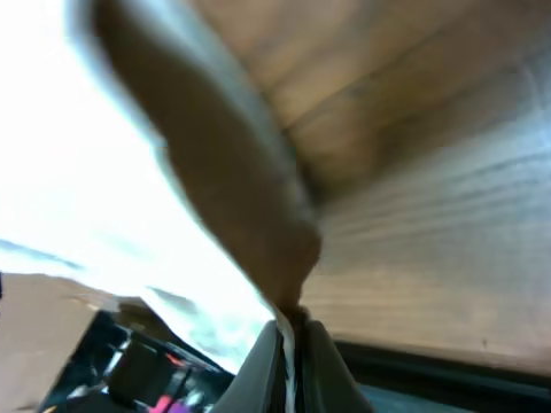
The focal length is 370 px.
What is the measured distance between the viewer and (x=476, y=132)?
0.06 meters

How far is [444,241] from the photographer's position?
0.300 feet

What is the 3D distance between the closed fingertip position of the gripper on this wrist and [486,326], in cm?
6.7

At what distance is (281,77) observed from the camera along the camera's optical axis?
0.240ft

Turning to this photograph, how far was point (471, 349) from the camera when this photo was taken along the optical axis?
0.447 feet

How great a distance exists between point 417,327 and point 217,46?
0.405 feet

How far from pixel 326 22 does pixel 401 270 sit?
3.05 inches

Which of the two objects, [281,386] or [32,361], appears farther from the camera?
[32,361]

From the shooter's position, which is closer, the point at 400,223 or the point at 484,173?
the point at 484,173

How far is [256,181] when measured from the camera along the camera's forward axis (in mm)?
95

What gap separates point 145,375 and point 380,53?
1.418ft

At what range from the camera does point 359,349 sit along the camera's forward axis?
19.1 cm

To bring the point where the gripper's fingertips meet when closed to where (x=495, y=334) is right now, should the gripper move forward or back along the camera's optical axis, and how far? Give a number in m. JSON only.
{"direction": "forward", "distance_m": 0.023}

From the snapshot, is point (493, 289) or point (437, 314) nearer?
point (493, 289)

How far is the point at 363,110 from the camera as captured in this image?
2.78 inches

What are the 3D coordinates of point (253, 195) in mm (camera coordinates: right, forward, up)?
(-6, 96, 3)

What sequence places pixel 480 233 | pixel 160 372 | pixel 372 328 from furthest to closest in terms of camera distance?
1. pixel 160 372
2. pixel 372 328
3. pixel 480 233

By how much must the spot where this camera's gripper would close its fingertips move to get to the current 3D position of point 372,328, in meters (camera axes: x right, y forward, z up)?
(0.039, 0.069, -0.020)

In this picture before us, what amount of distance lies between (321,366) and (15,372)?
99.3cm

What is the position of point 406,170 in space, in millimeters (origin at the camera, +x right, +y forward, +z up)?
(28, 78, 8)

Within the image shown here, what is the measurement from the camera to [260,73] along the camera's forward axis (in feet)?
0.24

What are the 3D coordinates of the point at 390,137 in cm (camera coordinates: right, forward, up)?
(2.3, 7.3, 1.4)

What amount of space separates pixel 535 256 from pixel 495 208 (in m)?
0.02

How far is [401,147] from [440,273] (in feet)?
0.16

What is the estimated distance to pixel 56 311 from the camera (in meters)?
0.87

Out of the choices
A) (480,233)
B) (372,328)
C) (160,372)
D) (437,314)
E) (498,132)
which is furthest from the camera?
(160,372)

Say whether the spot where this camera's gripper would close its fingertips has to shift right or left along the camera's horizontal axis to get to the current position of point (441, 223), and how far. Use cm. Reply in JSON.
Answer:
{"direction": "right", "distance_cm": 3.5}
